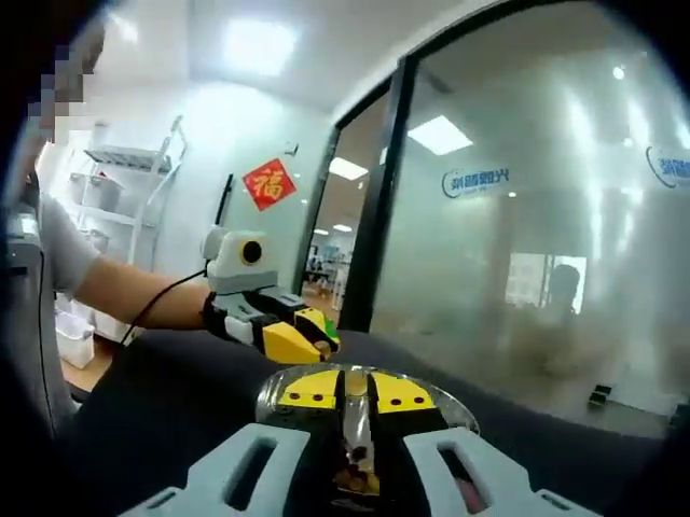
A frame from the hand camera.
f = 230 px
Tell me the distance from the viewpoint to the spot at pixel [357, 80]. Approximately 145 centimeters
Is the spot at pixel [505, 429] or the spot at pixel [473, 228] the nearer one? The spot at pixel [505, 429]
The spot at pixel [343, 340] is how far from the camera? Approximately 66 centimeters
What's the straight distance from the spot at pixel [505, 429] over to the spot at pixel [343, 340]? Approximately 51 centimeters
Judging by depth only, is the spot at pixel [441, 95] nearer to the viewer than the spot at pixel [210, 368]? No
